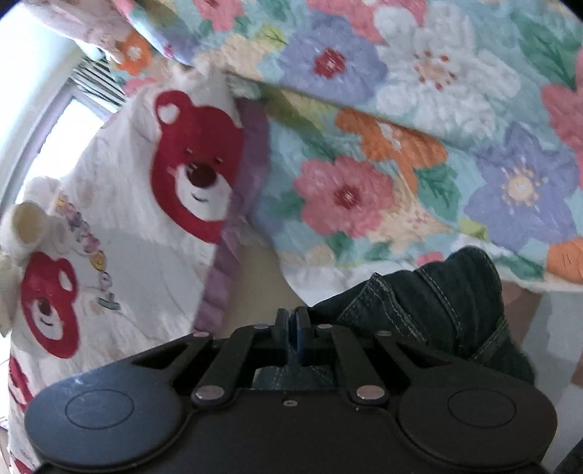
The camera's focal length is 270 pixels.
### So which is further, pixel (x=312, y=207) or the light blue floral blanket @ (x=419, y=153)?
(A) the light blue floral blanket @ (x=419, y=153)
(B) pixel (x=312, y=207)
B

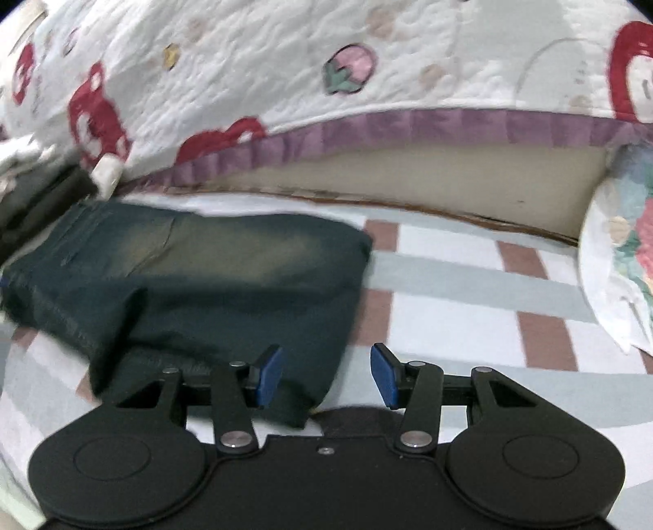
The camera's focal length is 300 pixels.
### So which is further, pixel (x=565, y=363) or the bear-print quilt @ (x=286, y=73)?
(A) the bear-print quilt @ (x=286, y=73)
(B) pixel (x=565, y=363)
A

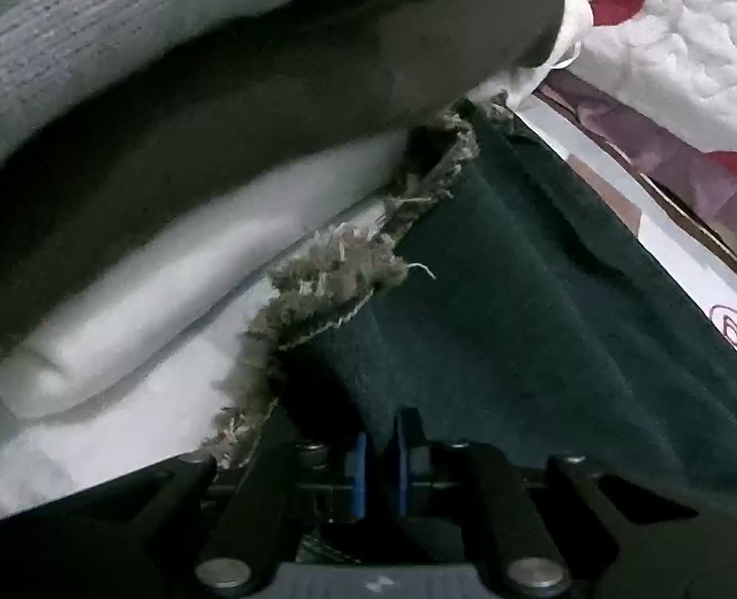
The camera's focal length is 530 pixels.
### So which is further, pixel (x=83, y=446) or pixel (x=428, y=82)?
(A) pixel (x=83, y=446)
(B) pixel (x=428, y=82)
B

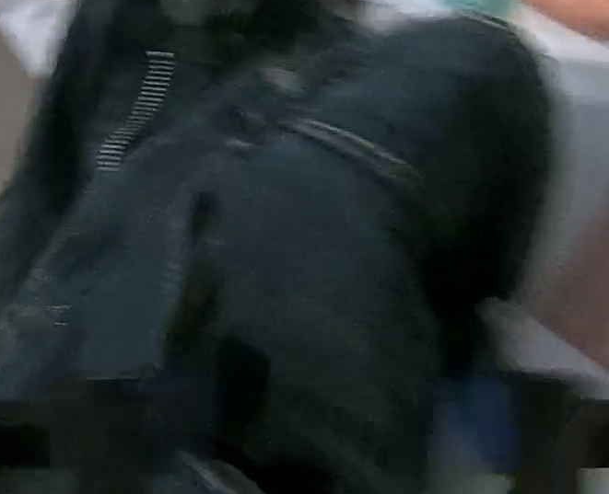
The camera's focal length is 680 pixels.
### So which is further, pixel (x=53, y=33) or pixel (x=582, y=216)?
(A) pixel (x=582, y=216)
(B) pixel (x=53, y=33)
B

